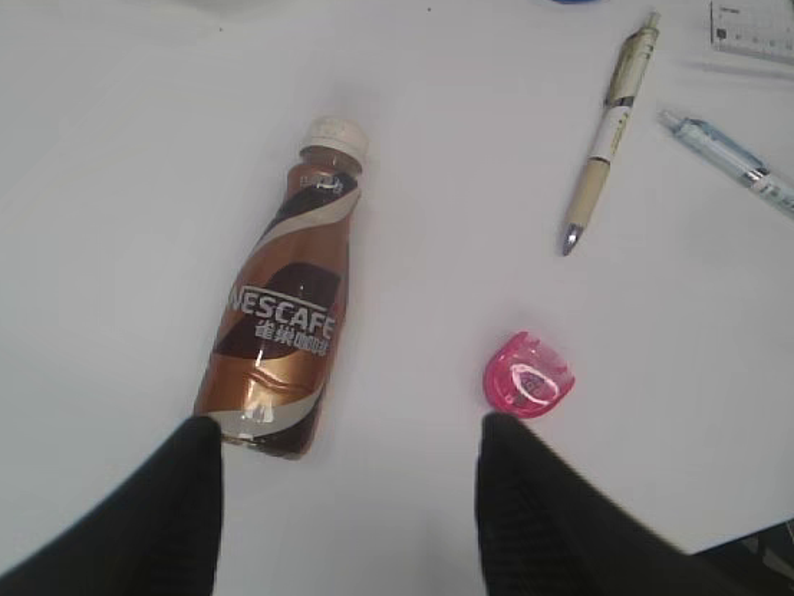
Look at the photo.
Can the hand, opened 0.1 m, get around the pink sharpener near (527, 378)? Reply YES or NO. YES
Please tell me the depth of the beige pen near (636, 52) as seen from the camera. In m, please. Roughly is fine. 0.38 m
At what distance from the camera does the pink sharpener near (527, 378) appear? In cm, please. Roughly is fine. 35 cm
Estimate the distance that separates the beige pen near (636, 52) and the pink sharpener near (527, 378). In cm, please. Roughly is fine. 19 cm
